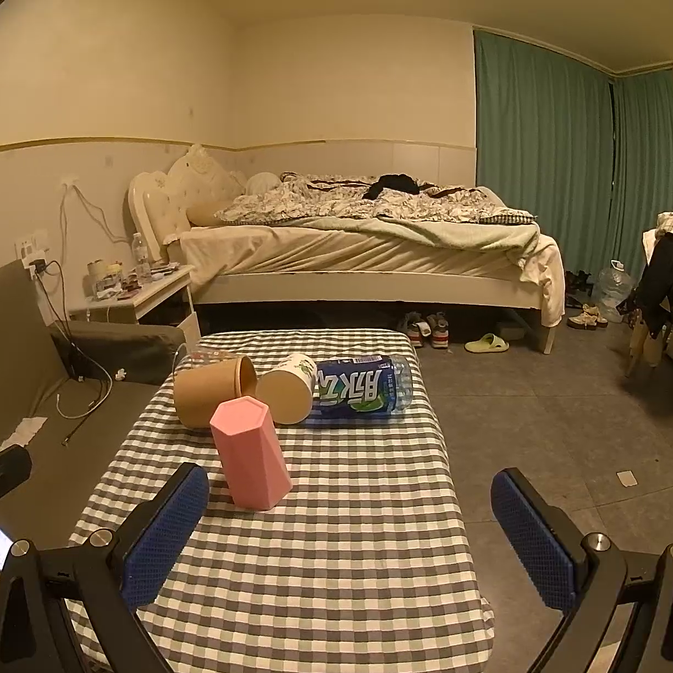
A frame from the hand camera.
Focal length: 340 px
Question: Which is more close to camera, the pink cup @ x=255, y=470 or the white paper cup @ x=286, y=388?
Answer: pink cup

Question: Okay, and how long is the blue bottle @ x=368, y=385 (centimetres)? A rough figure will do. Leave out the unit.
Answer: 11

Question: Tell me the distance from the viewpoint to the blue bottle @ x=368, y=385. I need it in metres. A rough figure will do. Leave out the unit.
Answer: 0.39

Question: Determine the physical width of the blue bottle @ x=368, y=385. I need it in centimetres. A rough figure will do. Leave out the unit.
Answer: 7

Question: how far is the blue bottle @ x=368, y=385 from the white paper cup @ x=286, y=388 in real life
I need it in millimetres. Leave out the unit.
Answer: 95

